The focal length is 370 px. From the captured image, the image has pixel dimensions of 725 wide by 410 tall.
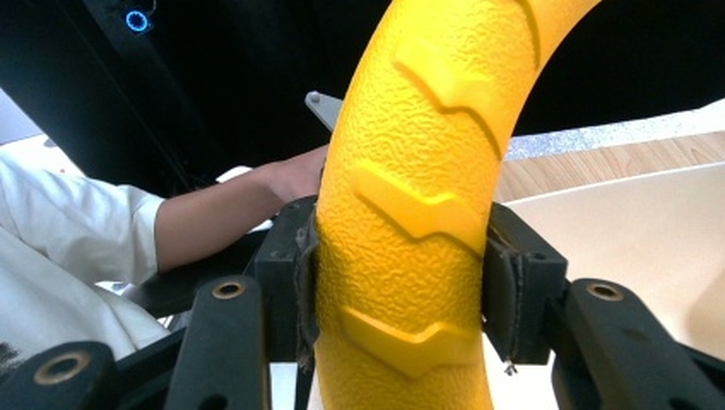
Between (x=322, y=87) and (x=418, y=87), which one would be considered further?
(x=322, y=87)

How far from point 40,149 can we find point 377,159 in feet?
8.751

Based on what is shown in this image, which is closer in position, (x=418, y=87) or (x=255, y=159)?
(x=418, y=87)

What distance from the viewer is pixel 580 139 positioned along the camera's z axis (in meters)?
1.146

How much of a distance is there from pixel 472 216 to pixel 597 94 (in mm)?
1223

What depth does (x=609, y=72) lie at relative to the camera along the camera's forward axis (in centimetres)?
102.0

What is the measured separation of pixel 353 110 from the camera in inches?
3.17

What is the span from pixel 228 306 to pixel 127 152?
1.355m

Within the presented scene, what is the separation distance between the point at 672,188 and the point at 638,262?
55mm

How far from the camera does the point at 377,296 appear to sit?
0.251ft

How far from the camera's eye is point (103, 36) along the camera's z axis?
109.6 centimetres

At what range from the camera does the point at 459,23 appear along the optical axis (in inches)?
2.81

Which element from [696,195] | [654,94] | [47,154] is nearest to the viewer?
[696,195]

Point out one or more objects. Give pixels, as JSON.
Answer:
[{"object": "yellow ring", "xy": [411, 222]}]

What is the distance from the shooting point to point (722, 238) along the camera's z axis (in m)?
0.221

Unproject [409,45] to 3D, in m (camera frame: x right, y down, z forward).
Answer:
(0.009, -0.032, 0.073)

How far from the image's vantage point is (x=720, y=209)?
209 mm

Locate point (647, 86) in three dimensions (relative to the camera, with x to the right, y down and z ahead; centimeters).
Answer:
(80.8, -33.5, 104.4)
